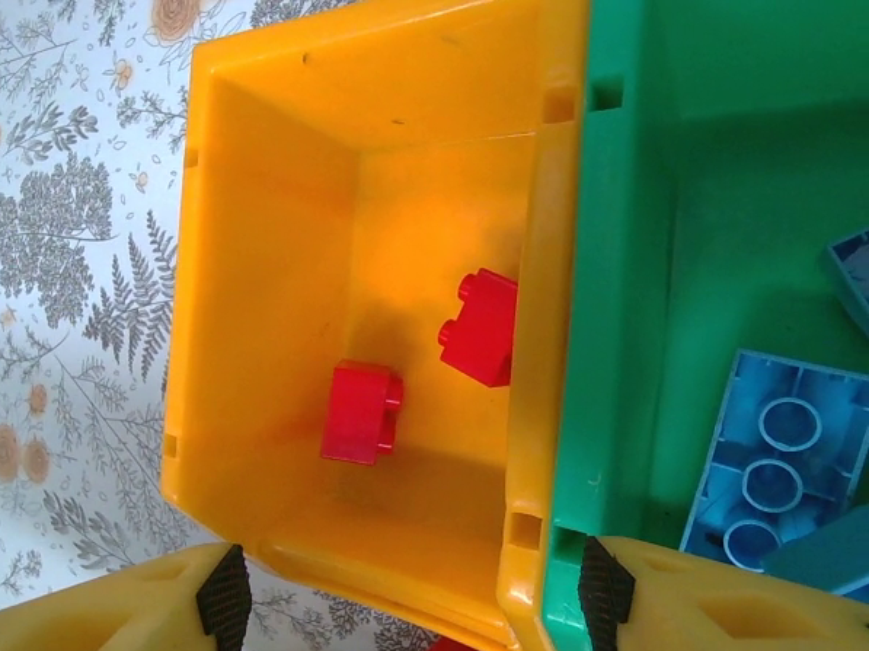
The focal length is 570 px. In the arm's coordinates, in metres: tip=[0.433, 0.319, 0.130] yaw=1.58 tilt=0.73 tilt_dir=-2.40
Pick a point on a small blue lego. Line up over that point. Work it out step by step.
Small blue lego: pixel (789, 444)
Going straight down, the gripper lands at: (493, 524)
Offset right in the picture ≈ 0.057 m
Offset up in the picture ≈ 0.014 m
Picture right, in the arm's axes = (cos(yaw), sin(yaw)) = (cos(1.58), sin(1.58)) = (-0.009, 1.000)
Picture up, in the arm's axes = (-sin(yaw), cos(yaw)) = (-1.000, -0.009)
Move = offset right × picture right + offset up × picture up = 0.057 × (-0.009, 1.000) + 0.014 × (-1.000, -0.009) = (-0.015, 0.057) m
Goal = tip + move = (0.433, 0.319) + (-0.015, 0.057) = (0.418, 0.376) m
Length of the move = √((-0.015)² + 0.057²) = 0.059 m
Lined up already (within 0.02 m)? 0.059 ≥ 0.02, so no
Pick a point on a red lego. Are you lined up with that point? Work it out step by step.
Red lego: pixel (476, 341)
Going straight down, the gripper lands at: (493, 524)
Offset right in the picture ≈ -0.023 m
Offset up in the picture ≈ 0.044 m
Picture right, in the arm's axes = (cos(yaw), sin(yaw)) = (cos(1.58), sin(1.58)) = (-0.009, 1.000)
Picture up, in the arm's axes = (-sin(yaw), cos(yaw)) = (-1.000, -0.009)
Move = offset right × picture right + offset up × picture up = -0.023 × (-0.009, 1.000) + 0.044 × (-1.000, -0.009) = (-0.044, -0.023) m
Goal = tip + move = (0.433, 0.319) + (-0.044, -0.023) = (0.389, 0.296) m
Length of the move = √((-0.044)² + (-0.023)²) = 0.050 m
Lined up (within 0.02 m)? 0.050 ≥ 0.02, so no
